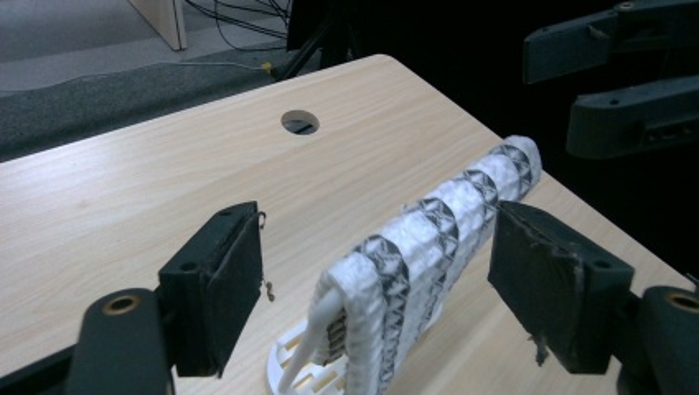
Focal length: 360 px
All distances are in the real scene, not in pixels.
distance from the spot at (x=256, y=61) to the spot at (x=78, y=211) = 56 in
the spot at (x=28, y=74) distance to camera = 48 in
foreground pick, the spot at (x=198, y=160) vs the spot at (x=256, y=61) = The spot at (x=198, y=160)
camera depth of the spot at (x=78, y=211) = 13 in
